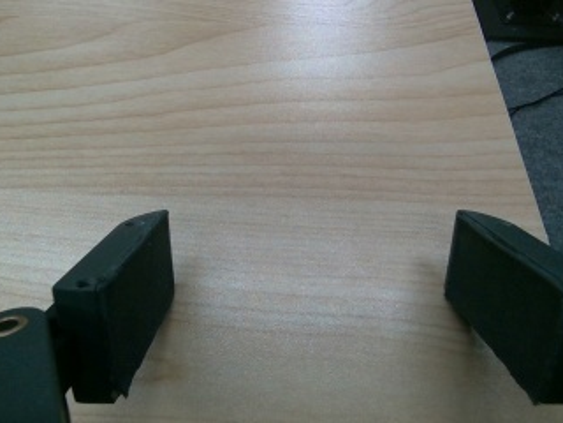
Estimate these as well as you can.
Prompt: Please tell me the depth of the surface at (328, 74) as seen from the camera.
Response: roughly 14.3 centimeters

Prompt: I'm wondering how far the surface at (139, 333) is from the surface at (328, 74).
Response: roughly 11.2 centimeters

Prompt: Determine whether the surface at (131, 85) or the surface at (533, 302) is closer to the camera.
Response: the surface at (533, 302)

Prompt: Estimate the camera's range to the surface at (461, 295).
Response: roughly 8.4 centimeters

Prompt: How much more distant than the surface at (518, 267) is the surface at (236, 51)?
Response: roughly 8.1 centimeters

